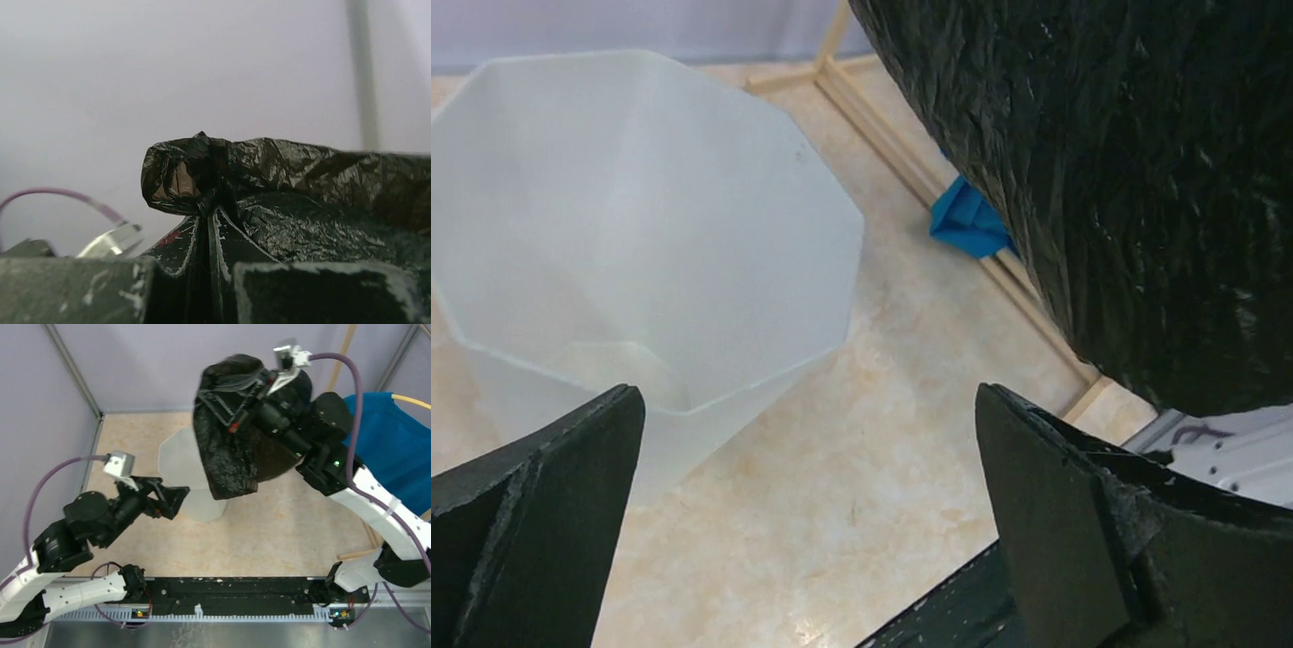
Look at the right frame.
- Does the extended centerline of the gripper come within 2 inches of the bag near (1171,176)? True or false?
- False.
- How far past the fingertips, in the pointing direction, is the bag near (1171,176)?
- In the pointing direction, the distance still to close between the jaws and the bag near (1171,176) is 0.2 inches.
